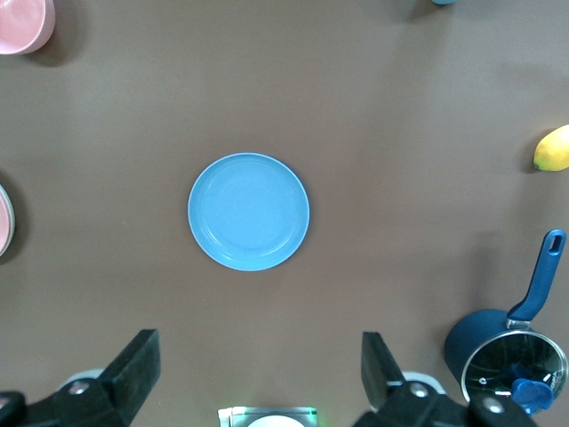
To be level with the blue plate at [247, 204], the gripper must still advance 42.2 centimeters.
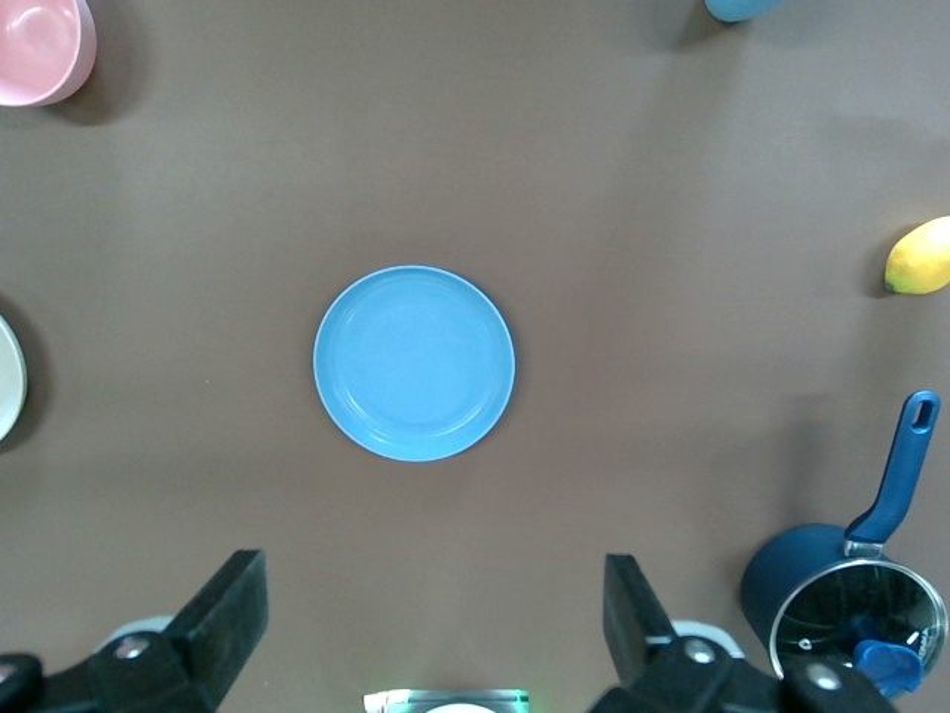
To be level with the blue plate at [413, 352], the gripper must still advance 42.5 centimeters.
